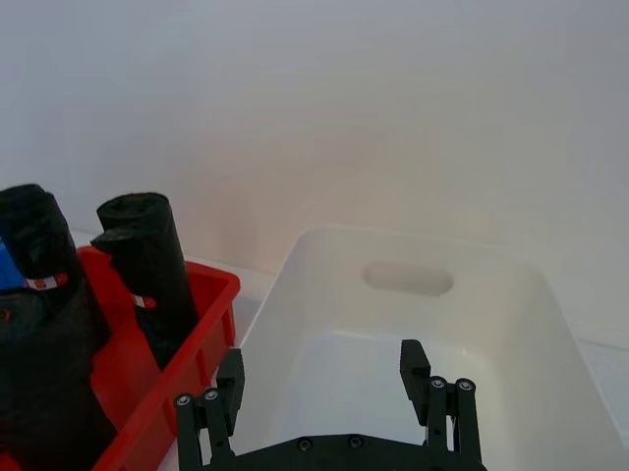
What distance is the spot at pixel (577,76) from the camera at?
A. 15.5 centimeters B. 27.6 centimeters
B

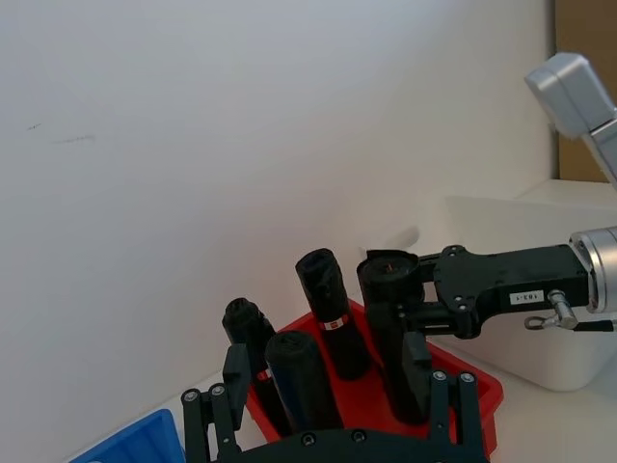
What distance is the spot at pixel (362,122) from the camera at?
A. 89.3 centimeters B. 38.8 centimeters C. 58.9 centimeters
C

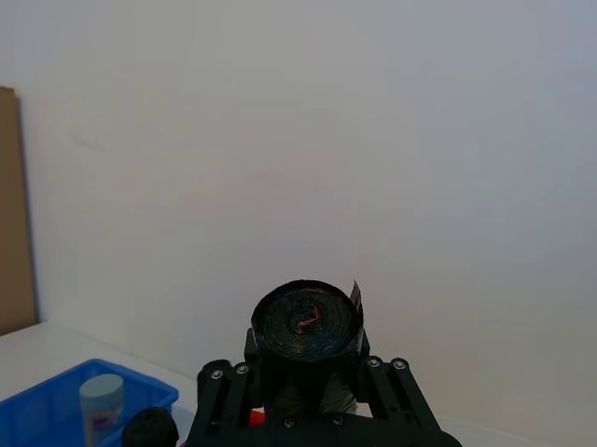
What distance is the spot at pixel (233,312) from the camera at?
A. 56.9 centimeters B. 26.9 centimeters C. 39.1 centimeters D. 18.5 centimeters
A

